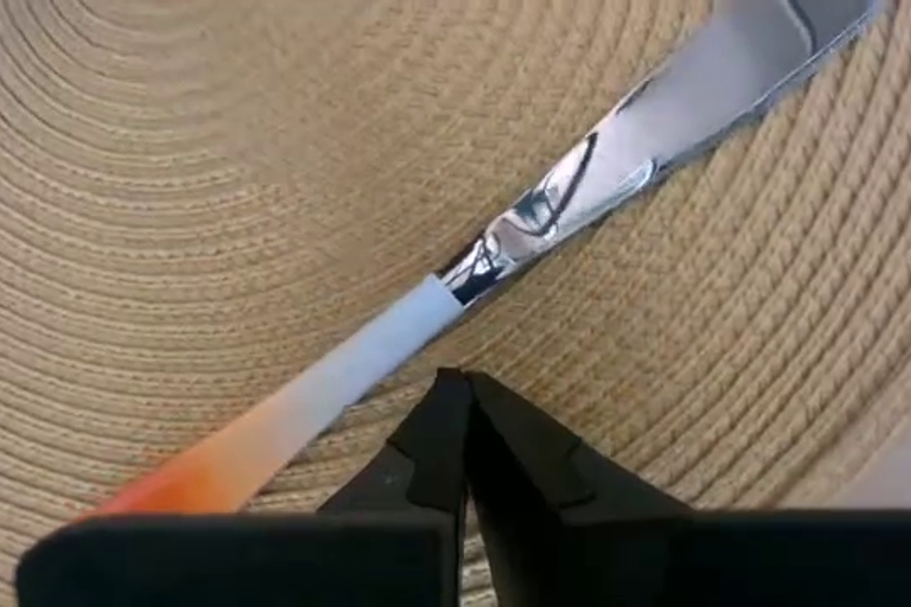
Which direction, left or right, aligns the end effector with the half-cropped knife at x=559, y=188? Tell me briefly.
Right!
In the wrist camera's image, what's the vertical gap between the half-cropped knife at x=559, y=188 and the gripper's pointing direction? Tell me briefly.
Just 41 mm up.
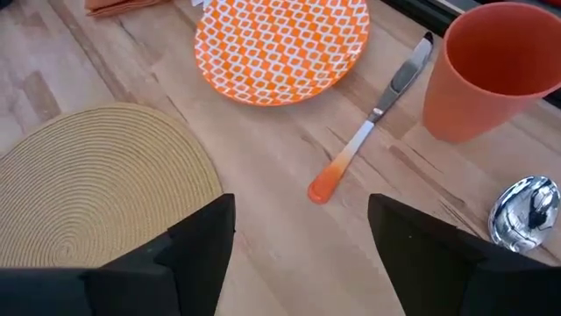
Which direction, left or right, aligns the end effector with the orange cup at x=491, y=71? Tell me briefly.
Right!
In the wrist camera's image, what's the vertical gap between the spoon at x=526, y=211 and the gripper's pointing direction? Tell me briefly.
Just 60 mm down.
